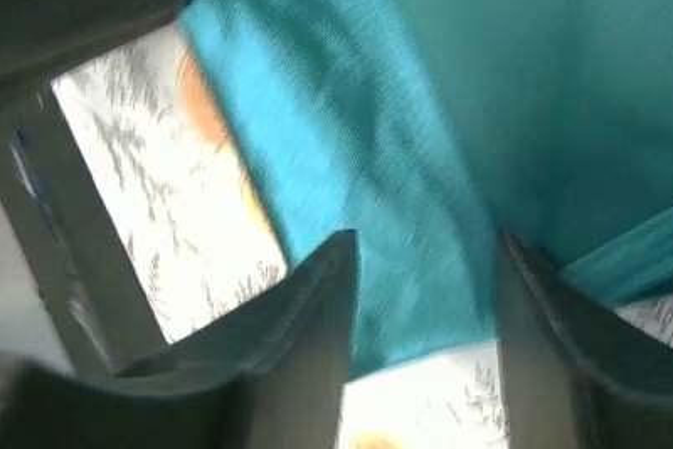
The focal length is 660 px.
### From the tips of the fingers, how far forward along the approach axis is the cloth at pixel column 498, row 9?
3.5 centimetres

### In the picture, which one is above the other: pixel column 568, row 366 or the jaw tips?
The jaw tips

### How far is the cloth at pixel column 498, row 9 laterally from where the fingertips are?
Right by 1.6 centimetres

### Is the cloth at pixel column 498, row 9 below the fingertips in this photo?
No

